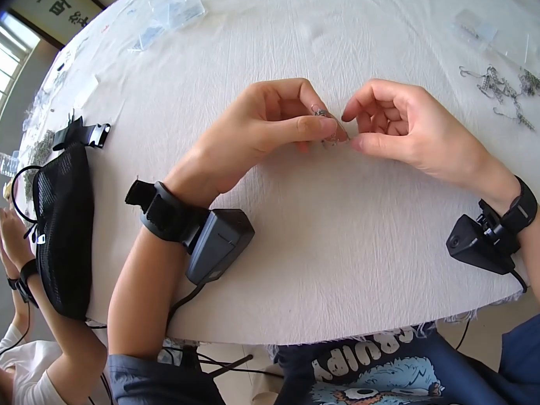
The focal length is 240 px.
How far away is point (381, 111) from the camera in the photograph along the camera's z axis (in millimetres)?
185

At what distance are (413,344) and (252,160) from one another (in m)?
0.334

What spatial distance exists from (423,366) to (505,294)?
155mm

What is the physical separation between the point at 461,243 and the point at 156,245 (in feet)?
0.778

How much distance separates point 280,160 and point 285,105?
0.170 ft

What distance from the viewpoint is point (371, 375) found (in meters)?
0.261

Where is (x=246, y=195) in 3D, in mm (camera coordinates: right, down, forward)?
(-21, -7, 222)

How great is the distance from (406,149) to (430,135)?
2.1cm

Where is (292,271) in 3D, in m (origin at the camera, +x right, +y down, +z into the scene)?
(0.018, 0.059, 0.200)

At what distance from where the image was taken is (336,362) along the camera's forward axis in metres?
0.301

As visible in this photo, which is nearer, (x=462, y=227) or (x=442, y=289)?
(x=462, y=227)

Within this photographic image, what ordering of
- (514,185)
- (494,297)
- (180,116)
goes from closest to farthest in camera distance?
(514,185) < (494,297) < (180,116)

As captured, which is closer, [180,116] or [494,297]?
[494,297]

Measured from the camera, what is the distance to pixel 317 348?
0.337 meters

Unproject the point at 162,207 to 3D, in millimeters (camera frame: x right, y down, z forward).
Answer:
(-82, 3, 170)

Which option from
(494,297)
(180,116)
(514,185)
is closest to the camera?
(514,185)

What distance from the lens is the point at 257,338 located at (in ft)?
0.642

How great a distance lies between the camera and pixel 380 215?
0.619 ft

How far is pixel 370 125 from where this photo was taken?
186 mm

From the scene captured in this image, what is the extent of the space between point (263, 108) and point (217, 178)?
0.063 meters

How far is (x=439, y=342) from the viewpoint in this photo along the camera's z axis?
214 mm

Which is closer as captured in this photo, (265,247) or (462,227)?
(462,227)

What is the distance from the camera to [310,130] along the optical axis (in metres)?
0.160
